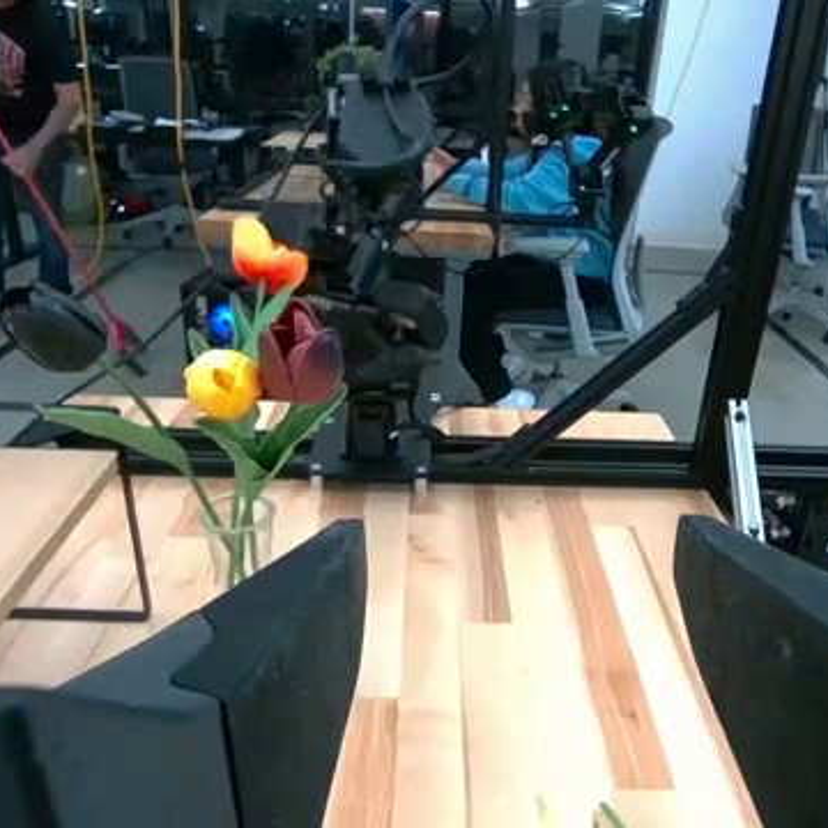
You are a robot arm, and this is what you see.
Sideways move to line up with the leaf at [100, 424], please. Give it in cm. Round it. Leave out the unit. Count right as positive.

-19

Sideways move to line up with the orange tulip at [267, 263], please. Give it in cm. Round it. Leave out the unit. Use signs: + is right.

-13

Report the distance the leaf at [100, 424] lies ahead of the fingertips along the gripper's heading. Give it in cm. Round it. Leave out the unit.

25

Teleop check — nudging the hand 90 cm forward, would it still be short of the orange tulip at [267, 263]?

no

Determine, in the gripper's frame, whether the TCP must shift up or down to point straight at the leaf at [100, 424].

down

